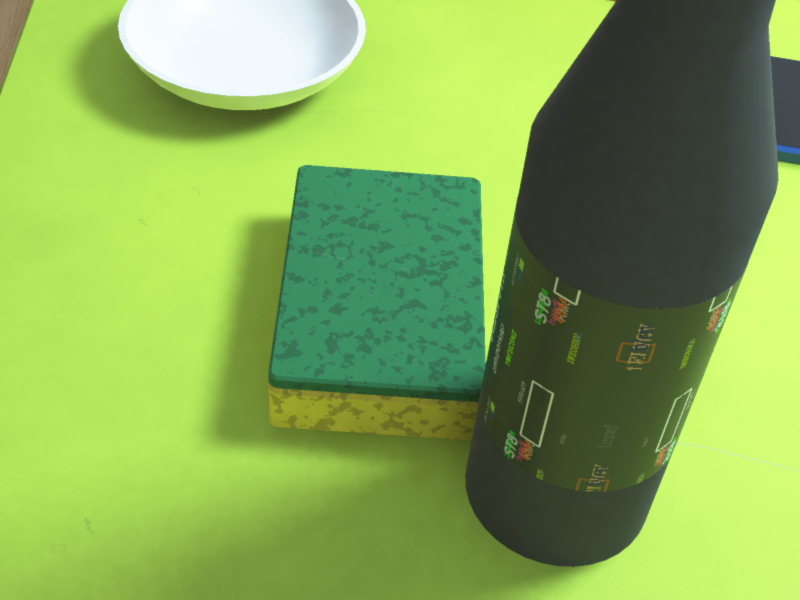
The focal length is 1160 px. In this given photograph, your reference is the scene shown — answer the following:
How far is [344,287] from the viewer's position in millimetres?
397

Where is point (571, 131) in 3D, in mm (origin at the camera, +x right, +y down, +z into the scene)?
(39, -38, 262)

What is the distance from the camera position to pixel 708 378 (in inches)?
16.37

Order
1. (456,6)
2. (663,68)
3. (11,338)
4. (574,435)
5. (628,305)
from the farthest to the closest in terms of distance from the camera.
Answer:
(456,6) > (11,338) > (574,435) > (628,305) > (663,68)

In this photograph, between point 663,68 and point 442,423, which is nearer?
point 663,68

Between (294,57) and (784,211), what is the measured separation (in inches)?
8.87

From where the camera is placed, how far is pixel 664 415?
0.310 m

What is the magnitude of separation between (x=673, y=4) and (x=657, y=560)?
19.0 centimetres

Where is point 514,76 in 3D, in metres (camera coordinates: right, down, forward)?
(0.053, -0.103, 0.538)

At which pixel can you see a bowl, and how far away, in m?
(242, 47), 0.532 m

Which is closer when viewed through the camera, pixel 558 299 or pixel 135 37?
pixel 558 299

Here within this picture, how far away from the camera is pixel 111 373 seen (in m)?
0.398

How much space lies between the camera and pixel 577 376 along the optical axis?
0.297m

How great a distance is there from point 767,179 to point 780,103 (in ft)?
0.920

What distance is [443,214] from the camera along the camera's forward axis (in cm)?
42.6

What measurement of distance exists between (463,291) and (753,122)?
16.1cm

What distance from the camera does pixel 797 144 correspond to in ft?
1.651

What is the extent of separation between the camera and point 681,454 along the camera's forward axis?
39.1 cm
